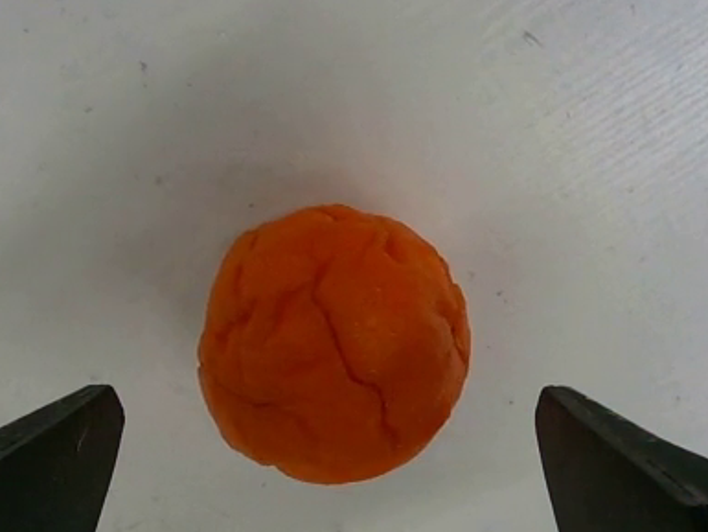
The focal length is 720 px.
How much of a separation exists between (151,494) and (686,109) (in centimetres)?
19.6

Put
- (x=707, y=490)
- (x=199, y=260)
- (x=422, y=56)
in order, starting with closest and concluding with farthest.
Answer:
(x=707, y=490) < (x=422, y=56) < (x=199, y=260)

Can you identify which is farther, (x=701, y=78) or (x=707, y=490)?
(x=701, y=78)

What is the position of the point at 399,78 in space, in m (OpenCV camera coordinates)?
(0.011, -0.045, 0.179)

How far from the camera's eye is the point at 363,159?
0.612 feet

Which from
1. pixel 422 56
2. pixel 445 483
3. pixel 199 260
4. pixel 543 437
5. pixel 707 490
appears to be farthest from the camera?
pixel 445 483

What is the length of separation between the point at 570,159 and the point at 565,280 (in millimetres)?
36

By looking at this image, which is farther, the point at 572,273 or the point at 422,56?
the point at 572,273

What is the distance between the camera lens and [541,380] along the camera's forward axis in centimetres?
21.9

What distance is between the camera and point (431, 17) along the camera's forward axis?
17.3 cm

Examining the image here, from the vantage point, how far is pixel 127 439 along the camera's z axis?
0.22 meters

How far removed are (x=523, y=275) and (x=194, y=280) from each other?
0.302ft

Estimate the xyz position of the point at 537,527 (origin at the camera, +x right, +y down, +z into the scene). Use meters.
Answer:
(0.065, 0.092, 0.246)

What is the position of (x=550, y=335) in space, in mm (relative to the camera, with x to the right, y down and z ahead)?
(58, 21, 212)

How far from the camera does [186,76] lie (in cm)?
17.6

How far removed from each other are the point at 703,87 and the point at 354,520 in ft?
0.55

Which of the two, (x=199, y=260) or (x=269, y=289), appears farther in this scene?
(x=199, y=260)

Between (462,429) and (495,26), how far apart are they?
0.12 meters

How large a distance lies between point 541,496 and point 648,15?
0.15 m

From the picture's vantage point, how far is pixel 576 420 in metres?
0.12

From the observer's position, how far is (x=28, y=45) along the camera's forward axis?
0.17 meters

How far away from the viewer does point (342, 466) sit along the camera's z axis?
154 mm

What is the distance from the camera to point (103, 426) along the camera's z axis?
0.14 m
